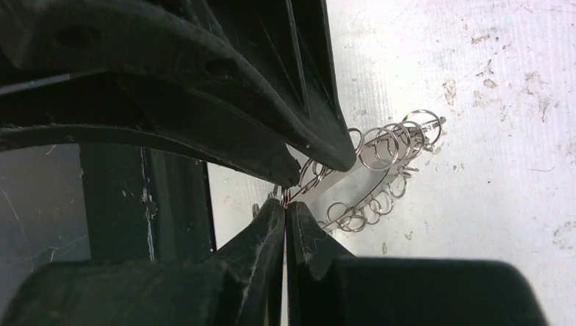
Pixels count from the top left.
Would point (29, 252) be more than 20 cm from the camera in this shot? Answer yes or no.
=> Yes
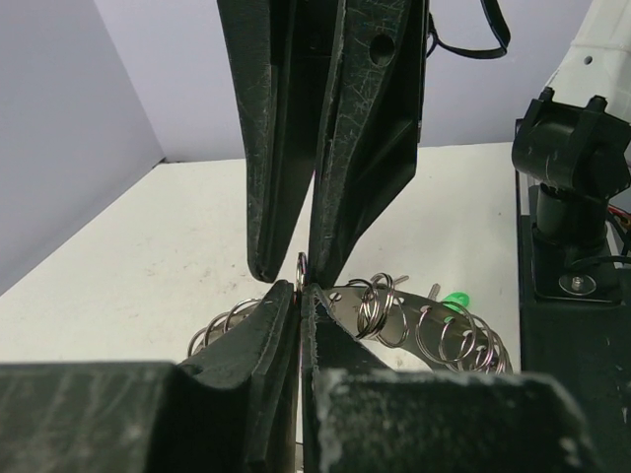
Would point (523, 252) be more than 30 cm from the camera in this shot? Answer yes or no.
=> Yes
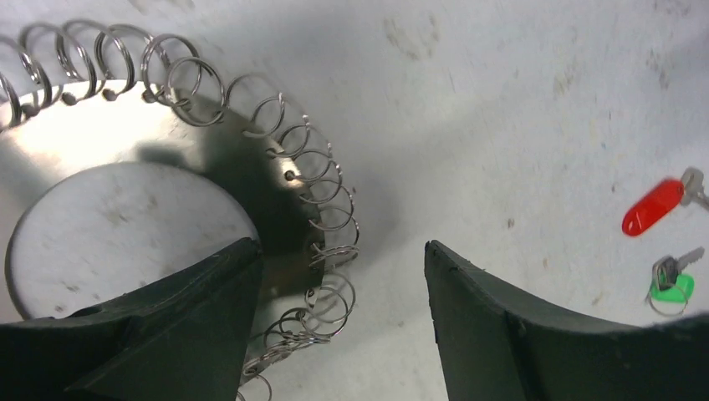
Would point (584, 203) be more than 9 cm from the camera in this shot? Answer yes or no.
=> Yes
